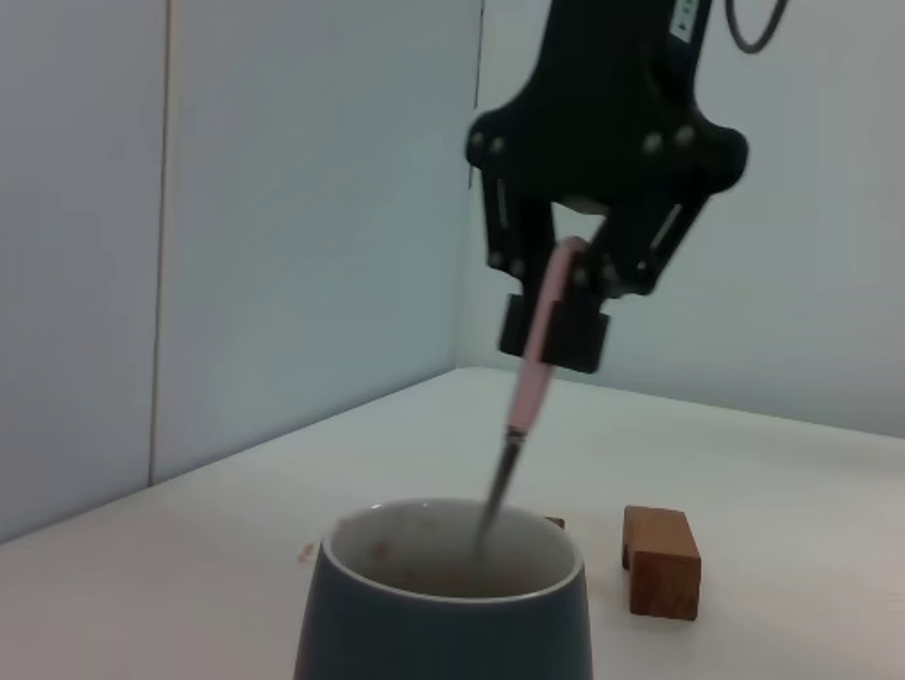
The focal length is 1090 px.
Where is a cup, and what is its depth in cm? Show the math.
Location: (403, 607)
Edge pixels: (310, 589), (585, 589)
Apparent size = 585 − 310 = 275 px
True size ≈ 7.6 cm
Depth = focal length × true size ÷ apparent size = 1090 × 7.6 ÷ 275 = 30.1 cm
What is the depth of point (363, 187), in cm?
82.0
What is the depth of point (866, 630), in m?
0.492
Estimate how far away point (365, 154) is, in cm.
81.7
